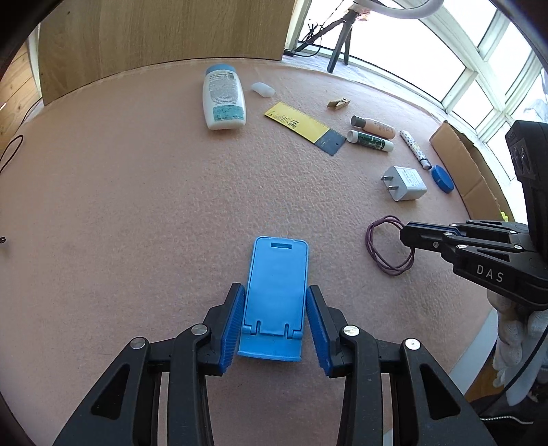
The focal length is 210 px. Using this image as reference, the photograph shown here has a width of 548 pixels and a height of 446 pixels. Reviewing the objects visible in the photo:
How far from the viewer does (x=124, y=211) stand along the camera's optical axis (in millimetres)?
131

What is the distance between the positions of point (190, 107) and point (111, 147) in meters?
0.101

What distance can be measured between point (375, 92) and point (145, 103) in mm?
465

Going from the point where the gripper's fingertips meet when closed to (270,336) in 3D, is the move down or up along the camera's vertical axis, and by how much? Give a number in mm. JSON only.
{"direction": "down", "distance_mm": 24}

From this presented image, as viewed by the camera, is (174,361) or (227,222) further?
(227,222)

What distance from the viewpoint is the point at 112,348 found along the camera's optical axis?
9.0 cm

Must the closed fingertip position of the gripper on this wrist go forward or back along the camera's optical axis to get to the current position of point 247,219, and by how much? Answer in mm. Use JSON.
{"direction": "forward", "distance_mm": 21}

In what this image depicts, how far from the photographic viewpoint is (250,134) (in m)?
0.195

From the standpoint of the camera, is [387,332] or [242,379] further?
[387,332]

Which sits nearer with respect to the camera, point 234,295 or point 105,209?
point 234,295

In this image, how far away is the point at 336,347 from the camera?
0.071m

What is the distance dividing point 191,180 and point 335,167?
0.449ft

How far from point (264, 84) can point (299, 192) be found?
0.182 meters

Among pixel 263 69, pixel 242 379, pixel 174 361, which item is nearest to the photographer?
pixel 174 361

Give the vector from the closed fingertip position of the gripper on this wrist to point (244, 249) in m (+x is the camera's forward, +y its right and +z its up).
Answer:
(0.011, -0.020, 0.024)

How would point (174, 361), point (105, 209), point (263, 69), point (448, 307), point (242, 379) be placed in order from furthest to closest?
point (263, 69) → point (448, 307) → point (105, 209) → point (242, 379) → point (174, 361)

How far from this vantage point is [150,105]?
19.2 centimetres

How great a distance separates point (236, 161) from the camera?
174 millimetres

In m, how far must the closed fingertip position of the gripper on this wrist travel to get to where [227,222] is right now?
0.057

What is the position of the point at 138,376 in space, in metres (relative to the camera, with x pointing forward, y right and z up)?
(0.047, -0.046, -0.048)

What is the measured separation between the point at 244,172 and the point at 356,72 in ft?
1.793

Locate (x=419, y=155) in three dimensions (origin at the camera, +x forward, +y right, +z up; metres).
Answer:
(0.260, 0.228, 0.124)

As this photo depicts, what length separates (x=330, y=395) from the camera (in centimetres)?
10.7

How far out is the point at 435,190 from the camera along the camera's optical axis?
241mm

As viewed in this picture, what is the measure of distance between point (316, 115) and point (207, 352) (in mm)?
276

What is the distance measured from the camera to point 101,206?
127mm

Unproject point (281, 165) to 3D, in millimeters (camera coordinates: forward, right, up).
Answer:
(184, 5, 62)
